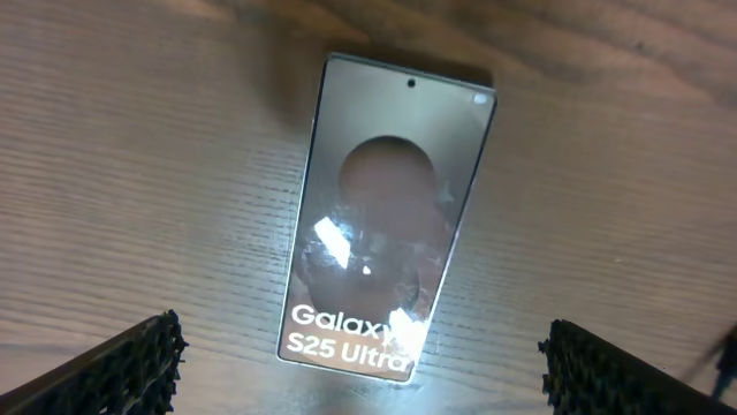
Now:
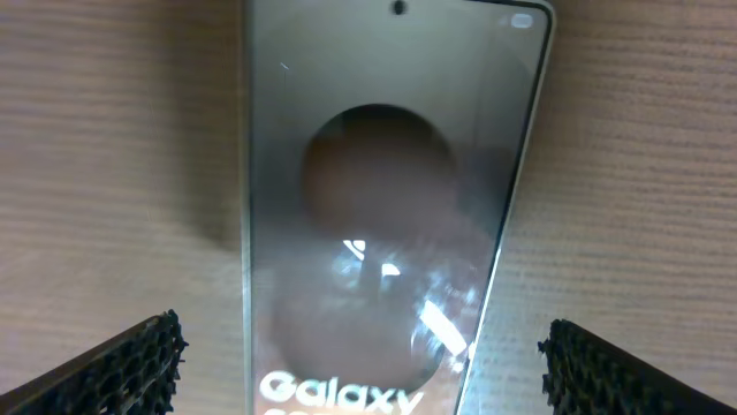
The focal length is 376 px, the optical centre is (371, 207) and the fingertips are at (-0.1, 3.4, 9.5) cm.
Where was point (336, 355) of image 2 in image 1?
[345, 296]
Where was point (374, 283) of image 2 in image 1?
[377, 247]
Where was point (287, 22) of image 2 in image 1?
[345, 84]
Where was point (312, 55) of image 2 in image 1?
[360, 106]
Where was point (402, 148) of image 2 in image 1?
[405, 164]
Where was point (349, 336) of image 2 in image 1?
[356, 281]
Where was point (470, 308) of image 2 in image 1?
[436, 269]
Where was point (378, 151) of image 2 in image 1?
[390, 165]
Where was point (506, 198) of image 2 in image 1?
[462, 202]
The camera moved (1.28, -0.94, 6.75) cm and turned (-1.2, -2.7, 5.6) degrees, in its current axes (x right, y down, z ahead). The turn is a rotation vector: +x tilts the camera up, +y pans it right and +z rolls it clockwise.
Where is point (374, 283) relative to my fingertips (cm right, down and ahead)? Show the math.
Match in image 1: (377, 247)
Lens distortion: small
Corrected for the turn = (377, 247) rotated by (1.2, 2.7, -5.6) degrees = (398, 237)
Parallax in y = 237 − 283 = -46 px
Pixels from centre = 237 − 207 = 30 px
Depth = (focal length × move down − pixels from centre × move ahead) ÷ parallax = (376 × (-0.94) − 30 × 6.75) ÷ (-46) = (-353.44 − 202.5) ÷ (-46) = -555.94 ÷ (-46) = 12.1 cm
Right of the camera = (x − centre x) × depth ÷ focal length = (374 − 371) × 12.1 ÷ 376 = 0.1 cm
Down from the camera = (y − centre y) × depth ÷ focal length = (283 − 207) × 12.1 ÷ 376 = 2.4 cm
From the fingertips = (right, down, depth) − fingertips = (0.1, 2.4, 12.1) − (-0.1, 3.4, 9.5) = (0.2, -1.0, 2.6) cm
Between the fingers? no
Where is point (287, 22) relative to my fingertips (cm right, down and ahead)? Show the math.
Match in image 1: (345, 84)
Lens distortion: small
Corrected for the turn = (345, 84) rotated by (1.2, 2.7, -5.6) degrees = (350, 78)
Parallax in x = 350 − 287 = 63 px
Pixels from centre = 350 − 371 = -21 px
Depth = (focal length × move right − pixels from centre × move ahead) ÷ parallax = (376 × 1.28 − (-21) × 6.75) ÷ 63 = (481.28 − (-141.75)) ÷ 63 = 623.03 ÷ 63 = 9.9 cm
Right of the camera = (x − centre x) × depth ÷ focal length = (287 − 371) × 9.9 ÷ 376 = -2.2 cm
Down from the camera = (y − centre y) × depth ÷ focal length = (22 − 207) × 9.9 ÷ 376 = -4.9 cm
From the fingertips = (right, down, depth) − fingertips = (-2.2, -4.9, 9.9) − (-0.1, 3.4, 9.5) = (-2.1, -8.3, 0.4) cm
Between the fingers? no
